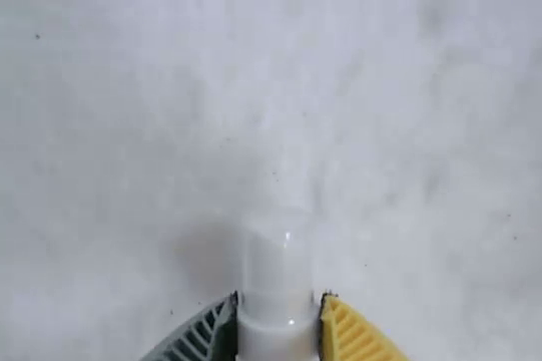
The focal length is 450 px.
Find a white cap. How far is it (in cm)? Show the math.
Location: (279, 310)
Edge pixels: (240, 298), (313, 298)
Size in the image = 313 - 240 = 73 px
Actual size ≈ 2.0 cm
Distance = focal length × actual size / size in the image = 450 × 2.0 / 73 = 12.3 cm
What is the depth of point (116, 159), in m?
0.141
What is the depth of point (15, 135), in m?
0.140
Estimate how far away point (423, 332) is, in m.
0.149
